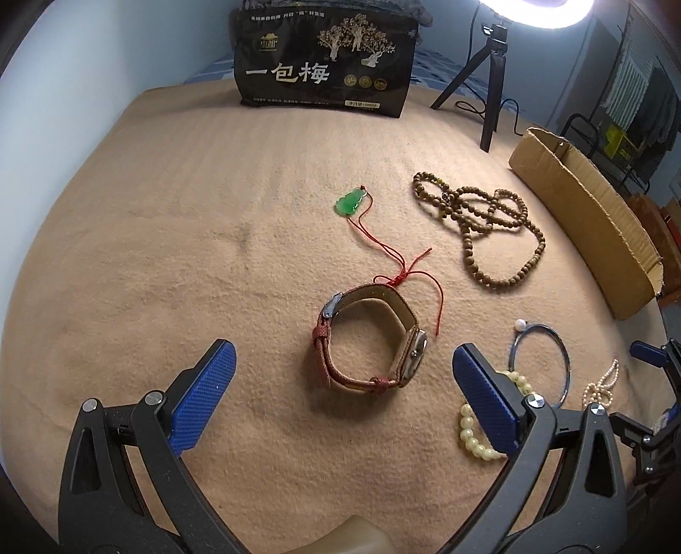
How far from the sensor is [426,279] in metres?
0.169

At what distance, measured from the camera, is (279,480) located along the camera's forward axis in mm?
97

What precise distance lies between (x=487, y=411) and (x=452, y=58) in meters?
1.810

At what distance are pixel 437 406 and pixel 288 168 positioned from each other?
8.51 inches

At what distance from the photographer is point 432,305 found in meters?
0.159

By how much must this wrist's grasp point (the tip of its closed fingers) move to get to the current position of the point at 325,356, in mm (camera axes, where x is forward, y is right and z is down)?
(-8, -8, 8)

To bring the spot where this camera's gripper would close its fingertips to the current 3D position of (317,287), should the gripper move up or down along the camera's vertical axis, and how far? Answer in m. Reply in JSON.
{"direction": "up", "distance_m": 0.024}

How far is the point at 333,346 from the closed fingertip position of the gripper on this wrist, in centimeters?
1.3

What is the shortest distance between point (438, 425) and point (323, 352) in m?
0.077

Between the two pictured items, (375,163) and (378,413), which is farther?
(375,163)

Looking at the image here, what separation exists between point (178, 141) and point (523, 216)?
1.275 ft

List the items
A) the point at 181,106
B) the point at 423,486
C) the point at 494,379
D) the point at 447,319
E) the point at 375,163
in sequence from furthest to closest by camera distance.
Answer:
1. the point at 181,106
2. the point at 375,163
3. the point at 447,319
4. the point at 423,486
5. the point at 494,379

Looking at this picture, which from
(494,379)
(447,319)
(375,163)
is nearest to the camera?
(494,379)

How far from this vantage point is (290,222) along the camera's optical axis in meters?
0.185

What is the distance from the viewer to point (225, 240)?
170mm

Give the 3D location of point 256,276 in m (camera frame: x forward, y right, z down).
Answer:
(0.158, -0.053, 0.005)

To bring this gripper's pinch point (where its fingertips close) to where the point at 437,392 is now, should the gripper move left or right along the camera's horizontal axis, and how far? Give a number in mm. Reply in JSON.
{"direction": "right", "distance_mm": 55}

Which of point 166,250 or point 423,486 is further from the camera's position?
point 166,250

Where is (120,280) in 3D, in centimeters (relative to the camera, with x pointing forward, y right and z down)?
(14.2, -16.2, 0.8)

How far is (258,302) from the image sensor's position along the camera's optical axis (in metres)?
0.149

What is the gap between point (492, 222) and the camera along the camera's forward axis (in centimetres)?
20.7

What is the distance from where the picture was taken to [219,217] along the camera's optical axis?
18.1 centimetres

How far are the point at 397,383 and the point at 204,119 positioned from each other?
0.363 metres

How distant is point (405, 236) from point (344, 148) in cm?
12.4

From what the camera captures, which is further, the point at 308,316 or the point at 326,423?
the point at 308,316

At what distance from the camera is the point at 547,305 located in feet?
0.548

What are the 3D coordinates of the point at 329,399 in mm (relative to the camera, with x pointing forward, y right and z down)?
(124, -6, 67)
